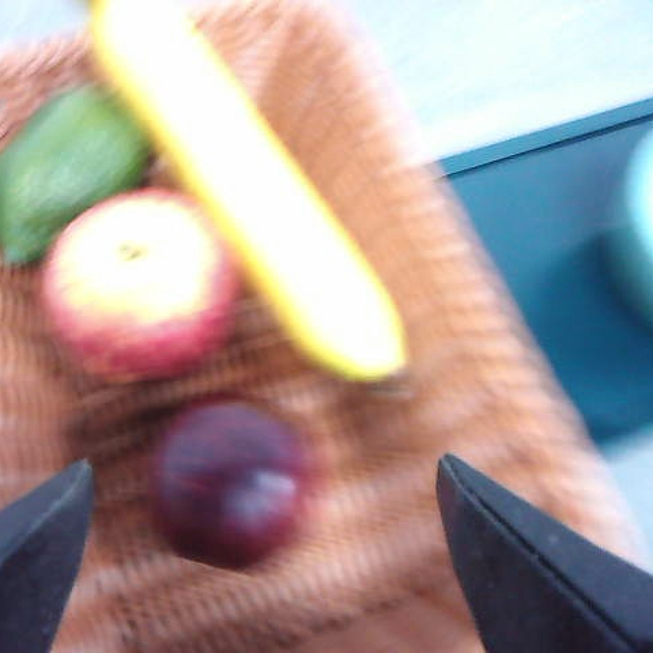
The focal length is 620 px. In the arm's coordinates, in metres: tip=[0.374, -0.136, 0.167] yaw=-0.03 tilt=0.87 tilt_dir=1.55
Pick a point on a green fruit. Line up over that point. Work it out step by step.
Green fruit: pixel (60, 169)
Going straight down, the gripper lands at: (275, 550)
Offset right in the picture: about -0.082 m
Offset up in the picture: about 0.140 m
Picture right, in the arm's axes = (cos(yaw), sin(yaw)) = (cos(-0.03), sin(-0.03)) = (1.000, -0.030)
Picture up, in the arm's axes = (-sin(yaw), cos(yaw)) = (0.030, 1.000)
Move = offset right * picture right + offset up * picture up = -0.082 * (1.000, -0.030) + 0.140 * (0.030, 1.000) = (-0.078, 0.142) m
Target = tip + move = (0.374, -0.136) + (-0.078, 0.142) = (0.296, 0.006) m
Length of the move = sqrt((-0.078)^2 + 0.142^2) = 0.162 m
Lined up before the move (within 0.02 m)? 0.162 >= 0.02, so no
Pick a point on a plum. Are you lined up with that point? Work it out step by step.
Plum: pixel (230, 483)
Going straight down, the gripper lands at: (275, 550)
Offset right in the picture: about -0.013 m
Offset up in the picture: about 0.016 m
Picture right, in the arm's axes = (cos(yaw), sin(yaw)) = (cos(-0.03), sin(-0.03)) = (1.000, -0.030)
Picture up, in the arm's axes = (-sin(yaw), cos(yaw)) = (0.030, 1.000)
Move = offset right * picture right + offset up * picture up = -0.013 * (1.000, -0.030) + 0.016 * (0.030, 1.000) = (-0.013, 0.016) m
Target = tip + move = (0.374, -0.136) + (-0.013, 0.016) = (0.361, -0.120) m
Length of the move = sqrt((-0.013)^2 + 0.016^2) = 0.021 m
Lined up (within 0.02 m)? 0.021 >= 0.02, so no
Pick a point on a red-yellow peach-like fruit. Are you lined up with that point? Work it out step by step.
Red-yellow peach-like fruit: pixel (136, 279)
Going straight down, the gripper lands at: (275, 550)
Offset right in the picture: about -0.045 m
Offset up in the picture: about 0.082 m
Picture right, in the arm's axes = (cos(yaw), sin(yaw)) = (cos(-0.03), sin(-0.03)) = (1.000, -0.030)
Picture up, in the arm's axes = (-sin(yaw), cos(yaw)) = (0.030, 1.000)
Move = offset right * picture right + offset up * picture up = -0.045 * (1.000, -0.030) + 0.082 * (0.030, 1.000) = (-0.043, 0.083) m
Target = tip + move = (0.374, -0.136) + (-0.043, 0.083) = (0.331, -0.053) m
Length of the move = sqrt((-0.043)^2 + 0.083^2) = 0.093 m
Lined up (within 0.02 m)? 0.093 >= 0.02, so no
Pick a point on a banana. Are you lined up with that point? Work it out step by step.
Banana: pixel (244, 204)
Going straight down, the gripper lands at: (275, 550)
Offset right in the picture: about -0.011 m
Offset up in the picture: about 0.128 m
Picture right, in the arm's axes = (cos(yaw), sin(yaw)) = (cos(-0.03), sin(-0.03)) = (1.000, -0.030)
Picture up, in the arm's axes = (-sin(yaw), cos(yaw)) = (0.030, 1.000)
Move = offset right * picture right + offset up * picture up = -0.011 * (1.000, -0.030) + 0.128 * (0.030, 1.000) = (-0.007, 0.128) m
Target = tip + move = (0.374, -0.136) + (-0.007, 0.128) = (0.367, -0.008) m
Length of the move = sqrt((-0.007)^2 + 0.128^2) = 0.128 m
Lined up (within 0.02 m)? 0.128 >= 0.02, so no
